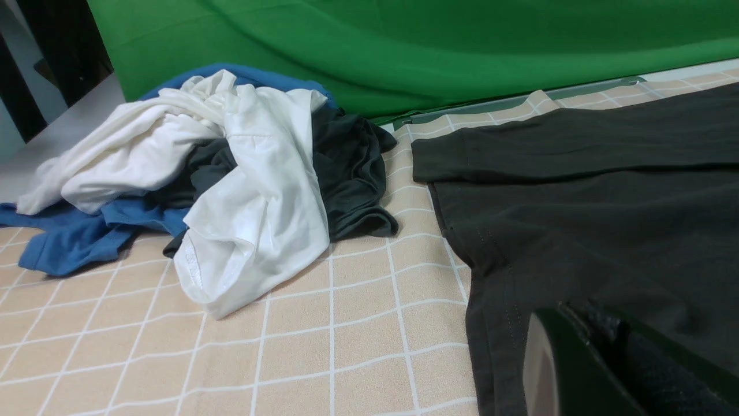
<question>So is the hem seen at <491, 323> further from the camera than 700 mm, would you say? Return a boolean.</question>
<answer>false</answer>
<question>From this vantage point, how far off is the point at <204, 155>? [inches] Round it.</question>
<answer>19 in</answer>
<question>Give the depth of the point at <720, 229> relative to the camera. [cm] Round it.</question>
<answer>35 cm</answer>
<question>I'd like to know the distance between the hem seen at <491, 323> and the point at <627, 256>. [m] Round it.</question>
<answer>0.11 m</answer>
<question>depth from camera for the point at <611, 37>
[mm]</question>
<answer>623 mm</answer>
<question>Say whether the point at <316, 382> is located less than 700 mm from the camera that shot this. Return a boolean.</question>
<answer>true</answer>
